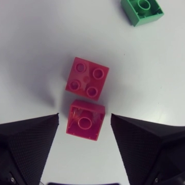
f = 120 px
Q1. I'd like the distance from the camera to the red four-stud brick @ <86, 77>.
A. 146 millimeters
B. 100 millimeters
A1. B.

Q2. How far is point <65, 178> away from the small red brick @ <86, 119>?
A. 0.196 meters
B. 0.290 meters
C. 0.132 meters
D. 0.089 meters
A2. C.

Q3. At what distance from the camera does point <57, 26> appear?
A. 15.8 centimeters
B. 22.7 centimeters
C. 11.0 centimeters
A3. C.

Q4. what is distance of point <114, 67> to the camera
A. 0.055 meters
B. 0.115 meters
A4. B.

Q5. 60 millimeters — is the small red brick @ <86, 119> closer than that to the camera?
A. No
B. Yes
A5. A.

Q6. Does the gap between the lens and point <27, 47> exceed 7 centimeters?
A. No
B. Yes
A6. B.

